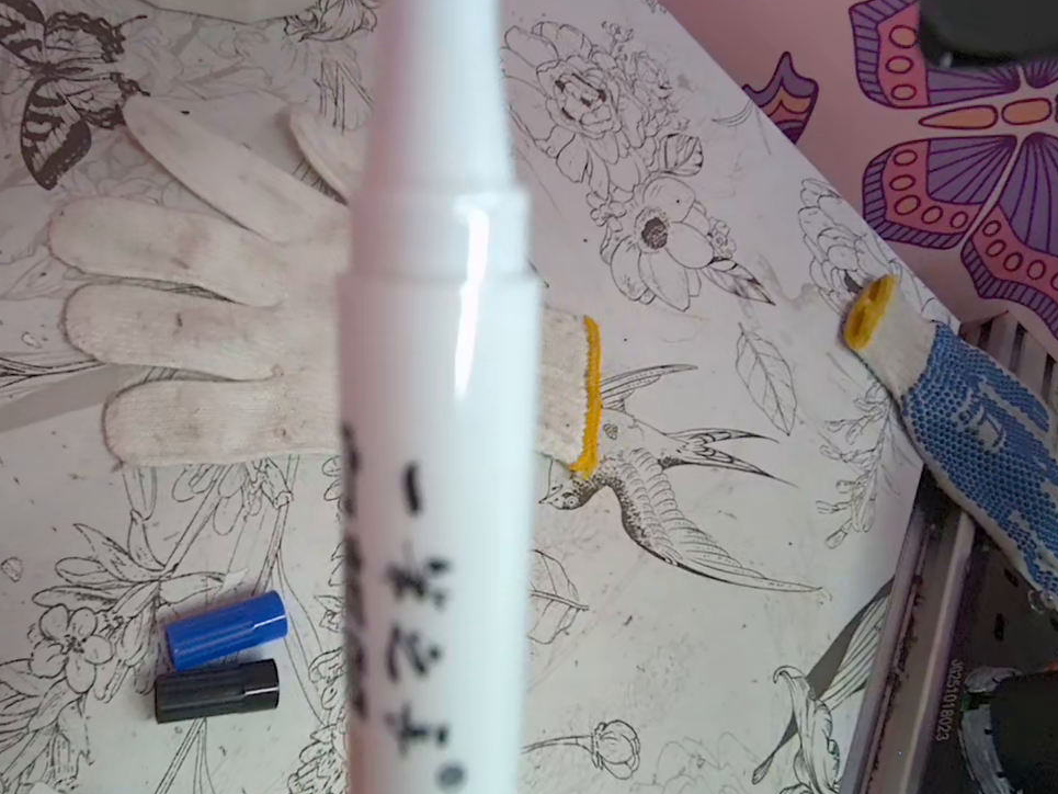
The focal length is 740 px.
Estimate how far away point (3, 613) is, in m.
0.205
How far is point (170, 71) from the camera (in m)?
0.295
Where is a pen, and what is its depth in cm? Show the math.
Pixel: (439, 286)
Endpoints: (342, 450), (533, 450)
Size in pixels = 533 − 342 = 191 px
Real size ≈ 1.2 cm
Distance = focal length × real size ÷ size in pixels = 740 × 1.2 ÷ 191 = 4.6 cm
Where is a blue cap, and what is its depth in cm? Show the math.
Pixel: (205, 638)
Endpoints: (169, 650), (285, 613)
Size in pixels = √((285 − 169)² + (650 − 613)²) = 122 px
Real size ≈ 3.4 cm
Distance = focal length × real size ÷ size in pixels = 740 × 3.4 ÷ 122 = 20.6 cm
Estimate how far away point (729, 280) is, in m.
0.401
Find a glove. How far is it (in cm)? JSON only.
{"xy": [973, 415], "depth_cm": 41.7}
